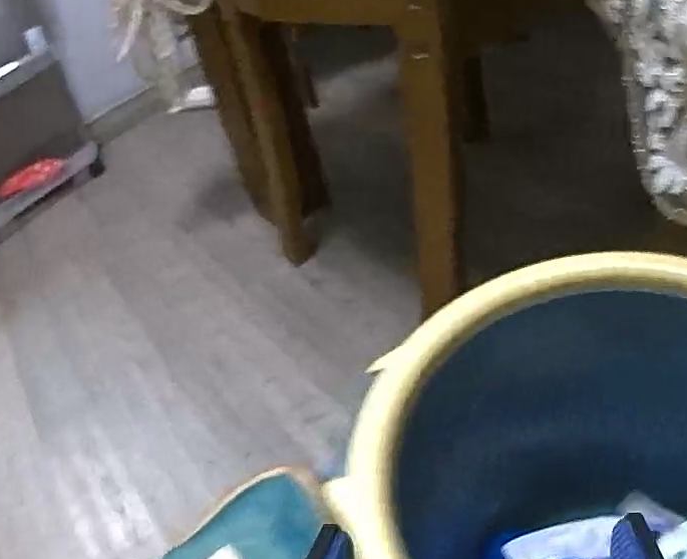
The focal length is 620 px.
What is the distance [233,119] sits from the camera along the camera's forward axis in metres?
0.838

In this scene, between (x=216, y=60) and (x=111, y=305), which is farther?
(x=111, y=305)

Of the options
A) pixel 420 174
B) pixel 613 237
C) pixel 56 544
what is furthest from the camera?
pixel 613 237

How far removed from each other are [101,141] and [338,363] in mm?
1105

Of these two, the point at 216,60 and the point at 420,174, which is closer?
the point at 420,174

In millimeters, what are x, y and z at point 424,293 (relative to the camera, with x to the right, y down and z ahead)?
(78, 13, 594)

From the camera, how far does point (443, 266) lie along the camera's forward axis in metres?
0.554

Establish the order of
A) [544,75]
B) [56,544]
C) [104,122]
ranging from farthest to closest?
[104,122] → [544,75] → [56,544]

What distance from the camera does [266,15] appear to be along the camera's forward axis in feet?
1.838

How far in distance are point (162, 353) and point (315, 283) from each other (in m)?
0.222

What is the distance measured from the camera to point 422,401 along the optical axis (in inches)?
11.79

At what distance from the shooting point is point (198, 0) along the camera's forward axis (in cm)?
70.5

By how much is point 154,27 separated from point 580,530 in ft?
2.450

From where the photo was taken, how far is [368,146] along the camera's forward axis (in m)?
1.074

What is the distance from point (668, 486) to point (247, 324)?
0.548 meters

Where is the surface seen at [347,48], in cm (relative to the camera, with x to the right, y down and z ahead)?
(-1.3, -59.9, 153.1)

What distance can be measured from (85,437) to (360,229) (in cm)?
46.6

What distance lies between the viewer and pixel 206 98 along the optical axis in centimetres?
144.3

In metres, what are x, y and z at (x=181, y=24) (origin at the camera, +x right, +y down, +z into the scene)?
(-0.231, -0.344, 0.767)

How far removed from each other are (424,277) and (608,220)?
339mm

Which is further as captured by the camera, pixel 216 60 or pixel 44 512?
pixel 216 60

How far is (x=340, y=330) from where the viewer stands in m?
0.730

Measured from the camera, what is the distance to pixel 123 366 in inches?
31.23
